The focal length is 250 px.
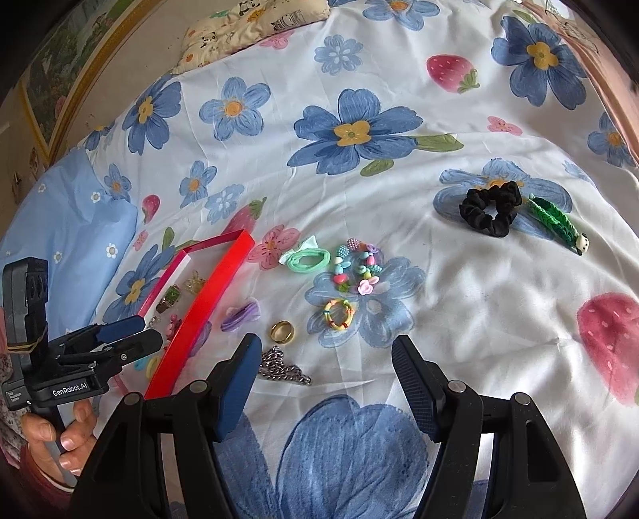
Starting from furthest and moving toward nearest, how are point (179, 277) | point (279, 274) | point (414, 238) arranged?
point (179, 277) > point (279, 274) > point (414, 238)

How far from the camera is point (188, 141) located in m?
0.506

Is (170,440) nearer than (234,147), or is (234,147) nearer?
(170,440)

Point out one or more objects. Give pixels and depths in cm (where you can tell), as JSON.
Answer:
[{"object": "bead bracelet", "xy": [355, 267]}, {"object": "purple band", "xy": [241, 311]}, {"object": "gold ring", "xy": [282, 331]}, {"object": "mint band", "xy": [309, 260]}, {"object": "green braided clip", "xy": [557, 222]}, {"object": "black scrunchie", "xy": [489, 210], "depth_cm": 20.0}]

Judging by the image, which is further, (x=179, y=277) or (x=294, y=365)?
(x=179, y=277)

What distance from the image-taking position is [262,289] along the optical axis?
0.907ft

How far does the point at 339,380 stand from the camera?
167 mm

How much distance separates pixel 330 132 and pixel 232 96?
26.2cm

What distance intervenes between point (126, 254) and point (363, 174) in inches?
29.45

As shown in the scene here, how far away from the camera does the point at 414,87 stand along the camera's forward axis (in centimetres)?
39.2

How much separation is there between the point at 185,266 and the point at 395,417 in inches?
18.02

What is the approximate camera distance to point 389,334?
0.180m

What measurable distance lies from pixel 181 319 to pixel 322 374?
24.5cm

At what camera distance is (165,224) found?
576 mm

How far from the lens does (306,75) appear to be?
41.8cm

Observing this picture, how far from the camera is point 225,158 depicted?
1.764 feet

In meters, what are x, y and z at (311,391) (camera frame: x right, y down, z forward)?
(-0.009, 0.088, 0.168)

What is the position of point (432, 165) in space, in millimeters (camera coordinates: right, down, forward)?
(155, -154, 303)
